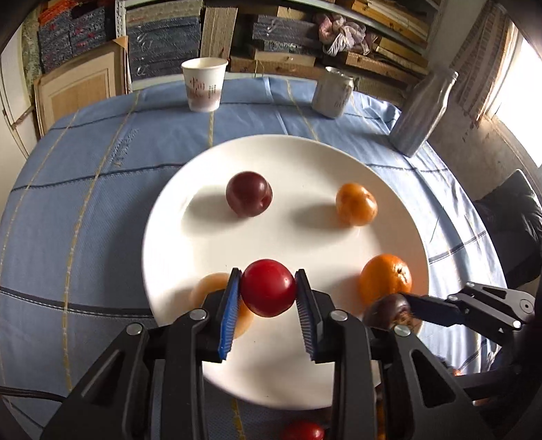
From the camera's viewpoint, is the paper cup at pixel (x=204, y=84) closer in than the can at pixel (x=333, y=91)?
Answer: yes
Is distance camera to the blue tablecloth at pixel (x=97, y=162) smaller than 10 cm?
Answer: no
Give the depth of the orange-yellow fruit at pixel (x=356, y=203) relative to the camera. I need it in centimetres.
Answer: 18.4 cm
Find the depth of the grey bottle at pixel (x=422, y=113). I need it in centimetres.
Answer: 27.3 cm
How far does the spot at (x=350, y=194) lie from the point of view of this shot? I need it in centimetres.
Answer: 18.7 cm
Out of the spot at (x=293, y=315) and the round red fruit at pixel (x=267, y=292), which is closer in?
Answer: the round red fruit at pixel (x=267, y=292)
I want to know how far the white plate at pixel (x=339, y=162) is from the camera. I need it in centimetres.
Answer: 23.3 cm
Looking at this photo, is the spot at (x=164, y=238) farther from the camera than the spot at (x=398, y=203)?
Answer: no
